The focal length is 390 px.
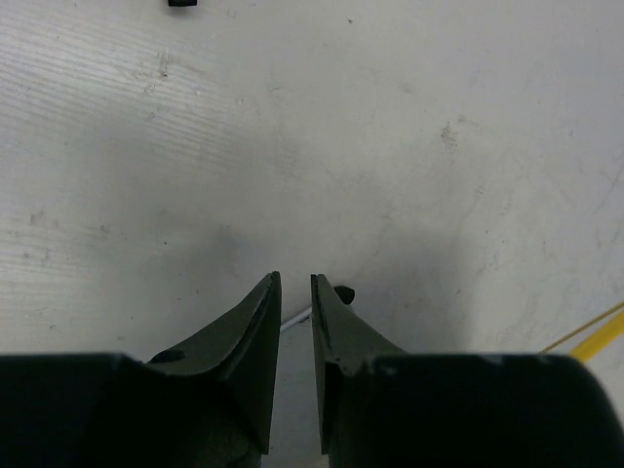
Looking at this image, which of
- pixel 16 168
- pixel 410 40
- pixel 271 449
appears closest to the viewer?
pixel 16 168

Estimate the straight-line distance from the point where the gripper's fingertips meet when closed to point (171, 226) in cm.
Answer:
9.8

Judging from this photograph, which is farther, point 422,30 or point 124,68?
point 422,30

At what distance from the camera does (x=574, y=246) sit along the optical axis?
0.378m

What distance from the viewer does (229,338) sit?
0.276ft

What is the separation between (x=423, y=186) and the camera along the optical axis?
279mm

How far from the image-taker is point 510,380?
32 millimetres

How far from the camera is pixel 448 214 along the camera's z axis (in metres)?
0.295

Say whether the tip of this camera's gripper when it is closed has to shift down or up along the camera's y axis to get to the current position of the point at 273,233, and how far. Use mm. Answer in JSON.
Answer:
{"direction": "up", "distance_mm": 20}

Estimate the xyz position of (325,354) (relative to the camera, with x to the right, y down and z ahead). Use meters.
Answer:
(0.003, 0.023, 0.077)

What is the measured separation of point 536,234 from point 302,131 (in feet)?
0.819

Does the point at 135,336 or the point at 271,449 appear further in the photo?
the point at 271,449

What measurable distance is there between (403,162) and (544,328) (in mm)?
262

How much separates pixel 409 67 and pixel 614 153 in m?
0.259

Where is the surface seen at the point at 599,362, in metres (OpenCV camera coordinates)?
(0.350, 0.150, 0.459)

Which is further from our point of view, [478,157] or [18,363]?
[478,157]

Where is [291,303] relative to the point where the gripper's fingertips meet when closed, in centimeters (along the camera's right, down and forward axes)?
(-0.8, 2.7, 10.7)

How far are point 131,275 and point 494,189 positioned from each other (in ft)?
0.901

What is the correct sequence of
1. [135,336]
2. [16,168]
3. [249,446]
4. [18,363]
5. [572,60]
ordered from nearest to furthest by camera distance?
[18,363] → [249,446] → [16,168] → [135,336] → [572,60]

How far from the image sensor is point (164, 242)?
21.3 cm

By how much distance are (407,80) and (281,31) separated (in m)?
0.090

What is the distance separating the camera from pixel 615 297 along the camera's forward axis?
17.17 inches

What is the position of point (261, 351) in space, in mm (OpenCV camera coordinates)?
(-12, 27, 92)

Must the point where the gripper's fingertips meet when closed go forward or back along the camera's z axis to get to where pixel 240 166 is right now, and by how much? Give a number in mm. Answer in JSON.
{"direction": "forward", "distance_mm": 70}

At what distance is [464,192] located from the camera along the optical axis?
11.69 inches

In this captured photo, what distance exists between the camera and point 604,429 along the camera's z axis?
0.098 feet

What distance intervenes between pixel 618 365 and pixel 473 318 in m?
0.299
